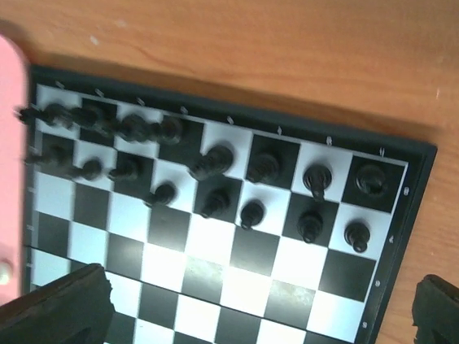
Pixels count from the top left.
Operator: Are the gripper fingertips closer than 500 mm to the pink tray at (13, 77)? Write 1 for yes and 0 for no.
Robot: 1
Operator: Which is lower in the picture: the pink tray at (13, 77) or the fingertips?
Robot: the fingertips
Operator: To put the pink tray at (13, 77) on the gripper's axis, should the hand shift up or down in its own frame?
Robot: up
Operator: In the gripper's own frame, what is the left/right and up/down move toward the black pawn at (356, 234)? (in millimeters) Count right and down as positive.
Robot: +55, +43
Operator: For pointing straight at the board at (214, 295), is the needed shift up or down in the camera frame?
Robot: down
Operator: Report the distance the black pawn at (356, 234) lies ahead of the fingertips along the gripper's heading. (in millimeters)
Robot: 86
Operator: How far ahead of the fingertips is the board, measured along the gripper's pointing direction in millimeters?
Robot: 96
